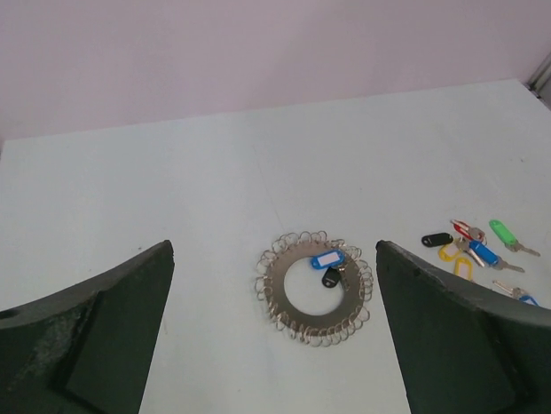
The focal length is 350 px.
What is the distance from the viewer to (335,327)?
0.450 meters

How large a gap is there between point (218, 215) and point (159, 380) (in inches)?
9.36

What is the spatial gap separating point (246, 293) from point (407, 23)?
1.804 ft

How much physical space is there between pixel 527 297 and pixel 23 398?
23.58 inches

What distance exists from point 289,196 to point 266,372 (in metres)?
0.267

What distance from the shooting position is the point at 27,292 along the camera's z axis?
0.445 meters

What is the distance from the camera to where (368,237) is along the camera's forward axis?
0.536 meters

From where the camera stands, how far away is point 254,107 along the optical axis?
683mm

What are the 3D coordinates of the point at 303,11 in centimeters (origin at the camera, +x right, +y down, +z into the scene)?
(4.4, -31.3, 55.4)

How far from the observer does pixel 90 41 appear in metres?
0.505

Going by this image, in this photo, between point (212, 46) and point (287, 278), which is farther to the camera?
point (212, 46)

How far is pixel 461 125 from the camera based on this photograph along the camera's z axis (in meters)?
0.702

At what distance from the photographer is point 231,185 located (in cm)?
57.2

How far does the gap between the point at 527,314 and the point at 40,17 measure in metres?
0.606

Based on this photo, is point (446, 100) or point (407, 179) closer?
point (407, 179)

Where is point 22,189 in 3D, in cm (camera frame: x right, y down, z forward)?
(-39.1, -2.7, 53.2)

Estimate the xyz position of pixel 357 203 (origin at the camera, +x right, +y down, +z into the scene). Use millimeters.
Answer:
(135, -7, 572)

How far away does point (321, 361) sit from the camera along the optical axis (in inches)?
16.82

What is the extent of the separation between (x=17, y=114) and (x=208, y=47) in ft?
1.082

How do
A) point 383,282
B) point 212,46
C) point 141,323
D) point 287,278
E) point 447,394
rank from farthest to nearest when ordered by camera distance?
point 212,46, point 287,278, point 383,282, point 141,323, point 447,394

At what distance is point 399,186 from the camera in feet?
1.964

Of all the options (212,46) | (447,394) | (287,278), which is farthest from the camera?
(212,46)

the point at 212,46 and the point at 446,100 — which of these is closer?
the point at 212,46
